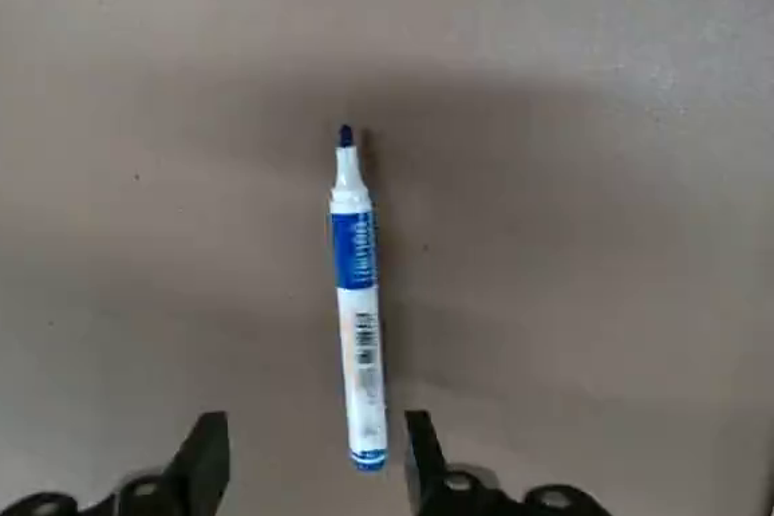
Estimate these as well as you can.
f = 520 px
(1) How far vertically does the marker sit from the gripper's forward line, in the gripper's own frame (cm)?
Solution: In the gripper's frame, the marker sits relative to its pointing line, up or down, at 3.1 cm up.
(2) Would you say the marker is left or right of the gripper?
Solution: From the hand's current position, the marker is to the right.
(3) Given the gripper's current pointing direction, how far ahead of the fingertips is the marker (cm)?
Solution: The forward distance from the fingertips along the tool axis to the marker is 3.9 cm.
